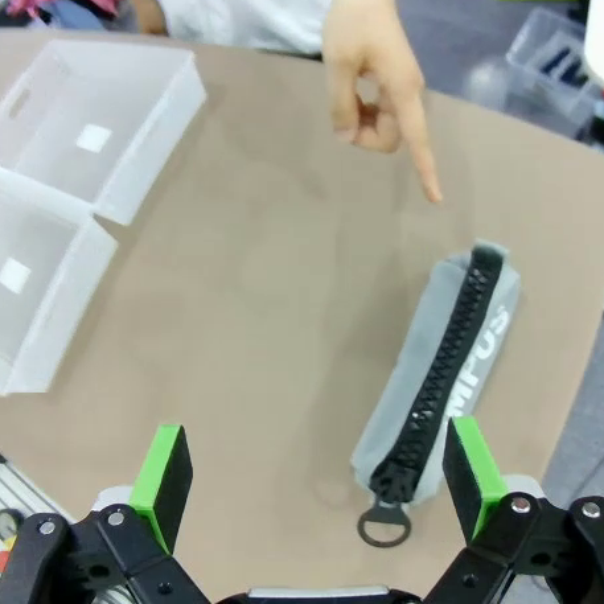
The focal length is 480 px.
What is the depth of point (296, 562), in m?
0.390
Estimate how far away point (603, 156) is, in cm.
44.0
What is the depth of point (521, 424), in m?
0.388
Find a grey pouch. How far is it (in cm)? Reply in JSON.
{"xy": [469, 299], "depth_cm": 34.2}
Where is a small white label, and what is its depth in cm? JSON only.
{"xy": [13, 274], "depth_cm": 54.0}
